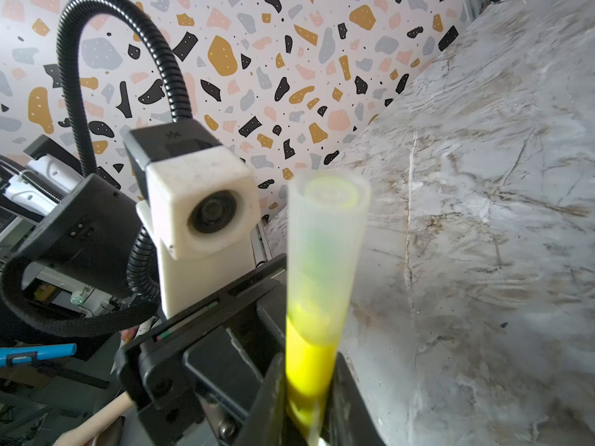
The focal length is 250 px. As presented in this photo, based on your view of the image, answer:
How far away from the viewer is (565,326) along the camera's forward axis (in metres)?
0.20

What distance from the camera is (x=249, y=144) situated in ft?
2.02

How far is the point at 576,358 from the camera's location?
183 millimetres

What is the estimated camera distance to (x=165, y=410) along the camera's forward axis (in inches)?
4.79

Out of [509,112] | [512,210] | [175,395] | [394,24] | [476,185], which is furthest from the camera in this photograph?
[394,24]

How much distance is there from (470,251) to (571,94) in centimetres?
23.6

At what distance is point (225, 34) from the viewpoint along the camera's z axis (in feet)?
1.70

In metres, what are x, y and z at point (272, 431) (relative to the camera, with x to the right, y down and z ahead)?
(-0.006, 0.047, 0.062)

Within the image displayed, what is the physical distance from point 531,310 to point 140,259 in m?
0.30

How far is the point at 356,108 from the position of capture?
2.101ft

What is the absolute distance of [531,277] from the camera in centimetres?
22.8

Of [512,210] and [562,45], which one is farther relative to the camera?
[562,45]

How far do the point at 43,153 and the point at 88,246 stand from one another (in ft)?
0.87

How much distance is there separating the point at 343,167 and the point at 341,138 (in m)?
0.14

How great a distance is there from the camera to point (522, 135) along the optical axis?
31.5 cm

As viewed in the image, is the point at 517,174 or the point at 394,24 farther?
the point at 394,24

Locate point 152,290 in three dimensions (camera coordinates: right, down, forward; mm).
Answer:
(-82, 36, 147)

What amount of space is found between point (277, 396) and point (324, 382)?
1.4 cm

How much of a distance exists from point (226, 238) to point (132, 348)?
6.8 centimetres

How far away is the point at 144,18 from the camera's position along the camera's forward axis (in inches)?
4.75

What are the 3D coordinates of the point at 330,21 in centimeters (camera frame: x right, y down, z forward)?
(7.3, -41.4, 54.9)

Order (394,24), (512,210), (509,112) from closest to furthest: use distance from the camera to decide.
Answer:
(512,210) → (509,112) → (394,24)

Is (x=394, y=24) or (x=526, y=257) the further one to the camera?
(x=394, y=24)
